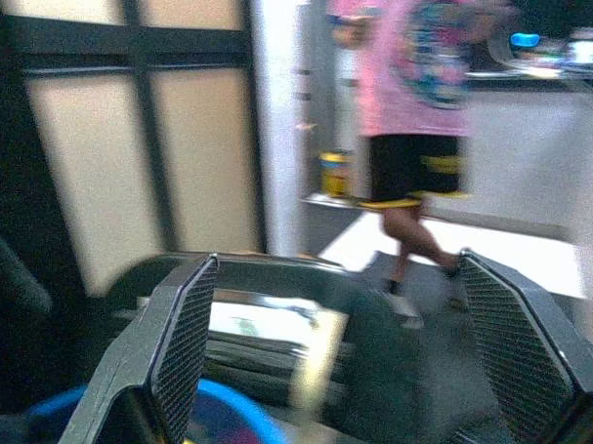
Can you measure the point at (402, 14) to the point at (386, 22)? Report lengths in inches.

The distance is about 1.9 inches.

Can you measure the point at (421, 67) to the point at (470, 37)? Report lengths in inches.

The distance is about 6.3 inches.

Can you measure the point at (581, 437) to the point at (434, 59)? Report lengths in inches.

The distance is about 45.1 inches.

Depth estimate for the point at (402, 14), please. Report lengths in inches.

Close to 41.1 inches.

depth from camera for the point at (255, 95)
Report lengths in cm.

It's about 104.8 centimetres away.

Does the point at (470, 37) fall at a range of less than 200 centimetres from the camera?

Yes.

